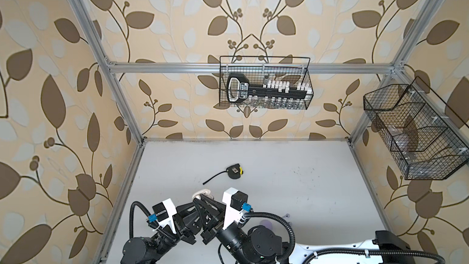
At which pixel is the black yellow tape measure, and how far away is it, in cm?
(235, 171), 105.1 cm
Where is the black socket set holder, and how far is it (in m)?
(274, 94), 0.844 m
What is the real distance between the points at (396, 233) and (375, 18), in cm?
84.2
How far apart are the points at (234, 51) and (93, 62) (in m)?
0.564
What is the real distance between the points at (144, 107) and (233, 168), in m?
0.535
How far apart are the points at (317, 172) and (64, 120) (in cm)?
104.5
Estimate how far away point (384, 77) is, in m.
0.964
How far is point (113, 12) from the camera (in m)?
0.797
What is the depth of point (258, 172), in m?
1.087
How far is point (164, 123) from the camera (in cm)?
118.8
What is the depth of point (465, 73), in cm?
66.0
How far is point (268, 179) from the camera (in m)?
1.065
